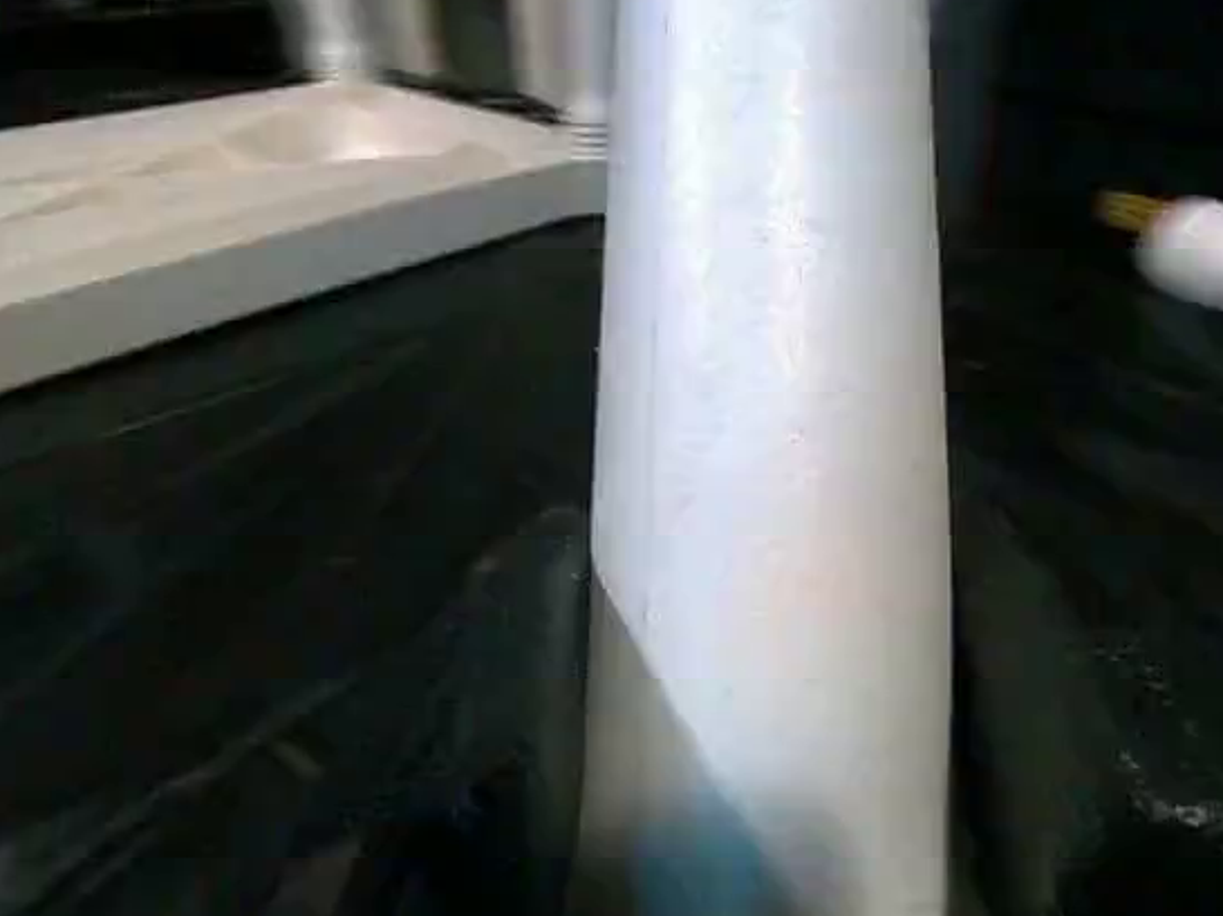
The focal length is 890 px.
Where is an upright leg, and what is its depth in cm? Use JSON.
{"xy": [773, 419], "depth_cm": 8.6}
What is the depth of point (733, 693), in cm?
8.1
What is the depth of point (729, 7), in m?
0.10
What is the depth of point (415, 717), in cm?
6.8
